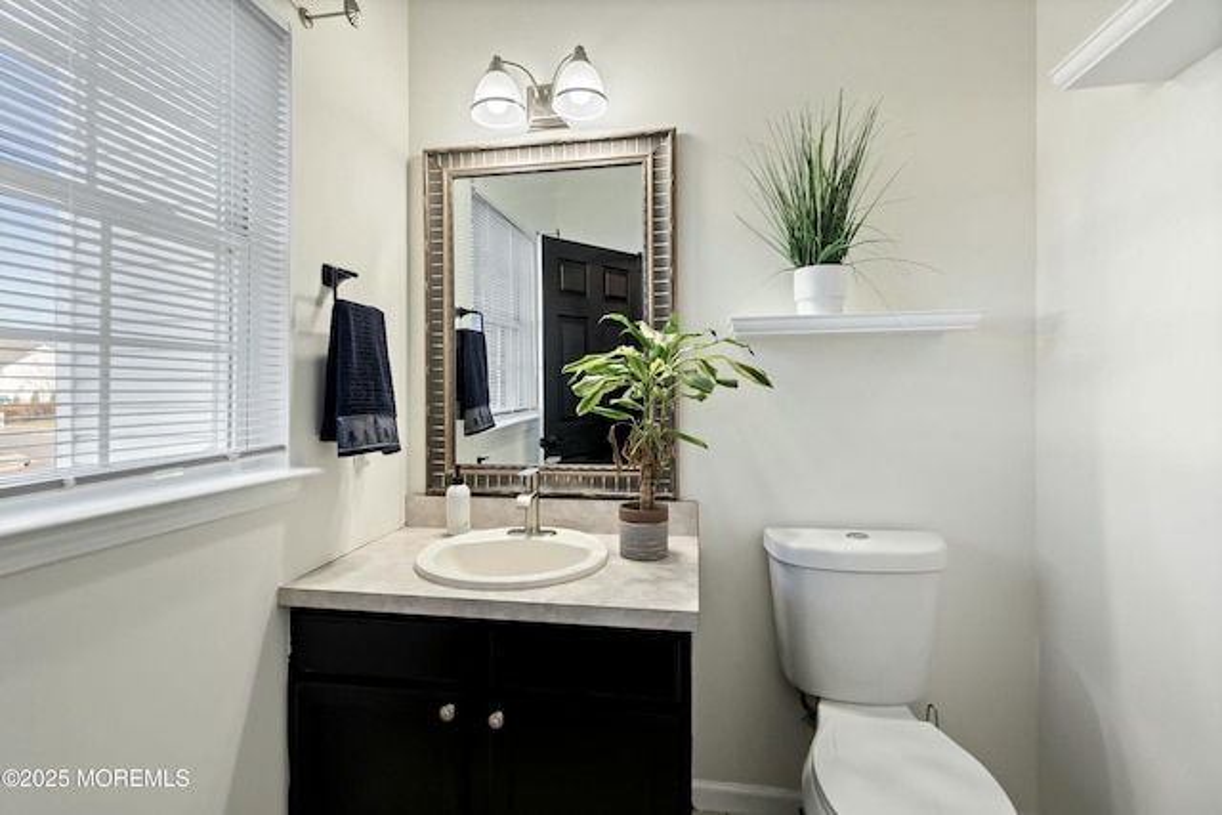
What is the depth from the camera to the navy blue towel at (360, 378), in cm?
142.4
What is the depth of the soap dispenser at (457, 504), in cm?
172.1
